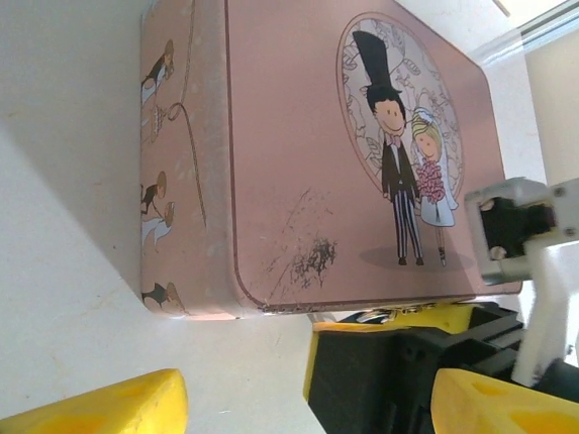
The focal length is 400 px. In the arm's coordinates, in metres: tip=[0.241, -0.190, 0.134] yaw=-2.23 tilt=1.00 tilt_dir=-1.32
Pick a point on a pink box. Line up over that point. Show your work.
Pink box: at (302, 151)
Spot straight below the gripper: (125, 373)
Gap right in the picture: about 0.029 m
Gap up in the picture: about 0.087 m
Picture right, in the arm's axes = (cos(yaw), sin(yaw)) = (cos(-2.23), sin(-2.23)) = (-0.612, -0.790)
Picture up, in the arm's axes = (-sin(yaw), cos(yaw)) = (0.790, -0.612)
Move = gap right * picture right + gap up * picture up = 0.029 * (-0.612, -0.790) + 0.087 * (0.790, -0.612) = (0.051, -0.076) m
Target = tip + move = (0.241, -0.190) + (0.051, -0.076) = (0.292, -0.266) m
Length of the move = sqrt(0.051^2 + (-0.076)^2) = 0.092 m
Lined up before the move (within 0.02 m)? 0.092 >= 0.02, so no
